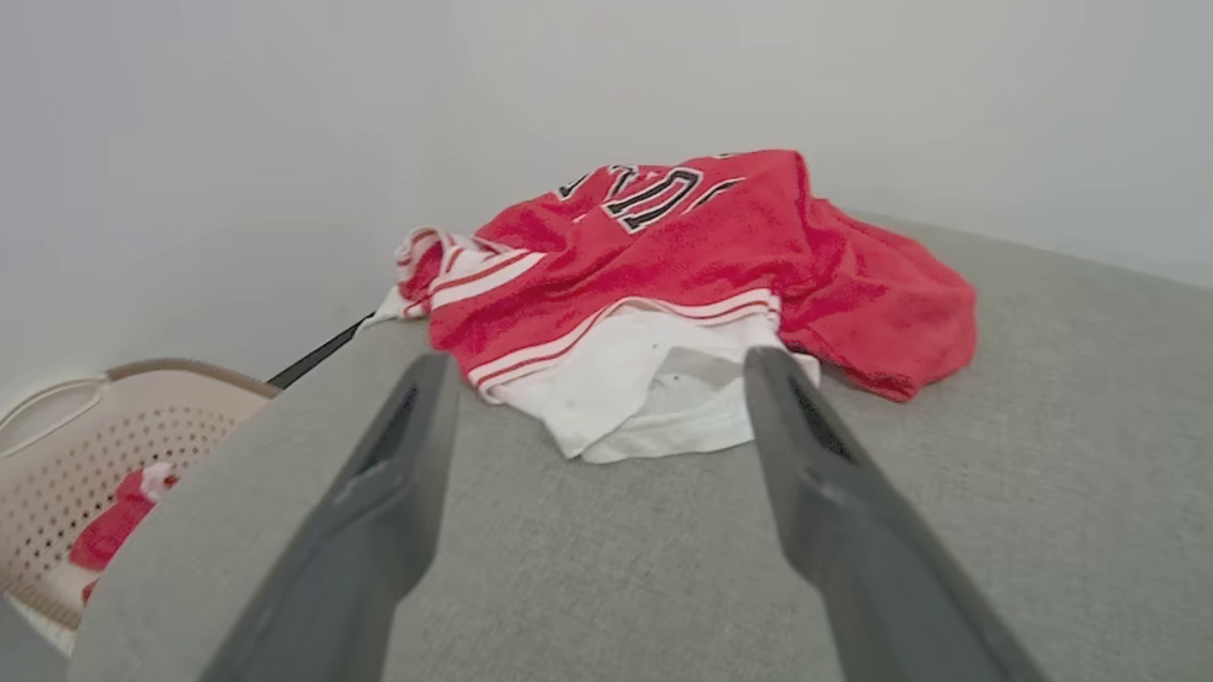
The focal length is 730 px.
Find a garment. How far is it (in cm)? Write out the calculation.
Position in the image: (695, 286)
Edges: (430, 334), (960, 275)
Apparent size = √((960 − 430)² + (334 − 275)²) = 533 px
Physical size ≈ 28.9 cm
Distance from the camera = focal length × physical size ÷ apparent size = 730 × 28.9 ÷ 533 = 39.6 cm
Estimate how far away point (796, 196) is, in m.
0.404
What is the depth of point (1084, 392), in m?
0.345
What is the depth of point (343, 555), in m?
0.070
